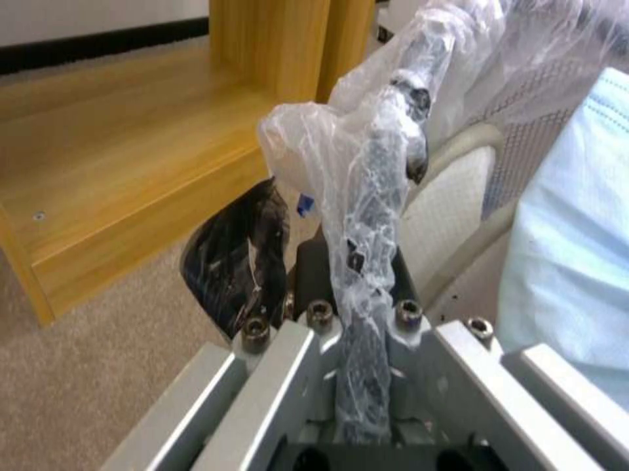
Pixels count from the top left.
mask pixel: (576,248)
